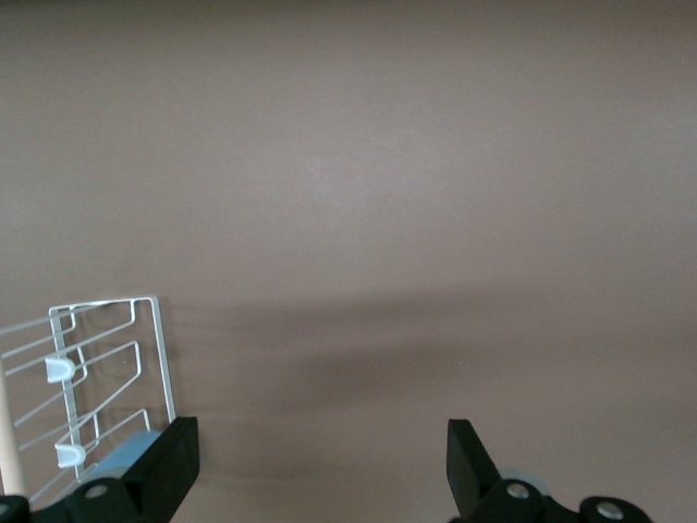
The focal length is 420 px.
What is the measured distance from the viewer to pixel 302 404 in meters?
0.528

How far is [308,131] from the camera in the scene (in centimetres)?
49.8

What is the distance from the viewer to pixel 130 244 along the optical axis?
51.4 centimetres

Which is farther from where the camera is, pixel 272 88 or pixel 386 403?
pixel 386 403

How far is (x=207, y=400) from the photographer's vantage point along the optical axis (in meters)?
0.531

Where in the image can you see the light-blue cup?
[136,450]

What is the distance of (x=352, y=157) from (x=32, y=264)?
418 millimetres

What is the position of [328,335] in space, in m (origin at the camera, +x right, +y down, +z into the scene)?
(-0.029, 0.084, 0.520)

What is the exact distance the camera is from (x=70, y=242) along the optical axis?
516 mm

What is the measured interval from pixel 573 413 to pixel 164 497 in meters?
0.530

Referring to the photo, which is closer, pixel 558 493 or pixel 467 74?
pixel 467 74

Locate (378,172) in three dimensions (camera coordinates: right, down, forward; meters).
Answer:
(0.031, -0.111, 0.500)

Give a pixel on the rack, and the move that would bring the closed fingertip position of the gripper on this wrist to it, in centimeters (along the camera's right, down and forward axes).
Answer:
(71, 394), offset (-34.6, 10.1, 36.7)

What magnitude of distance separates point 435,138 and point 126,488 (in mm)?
464

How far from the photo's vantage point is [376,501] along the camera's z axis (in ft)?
1.766

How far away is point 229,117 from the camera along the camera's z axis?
1.634 ft

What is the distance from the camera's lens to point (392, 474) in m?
0.534

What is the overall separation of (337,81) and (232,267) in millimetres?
254
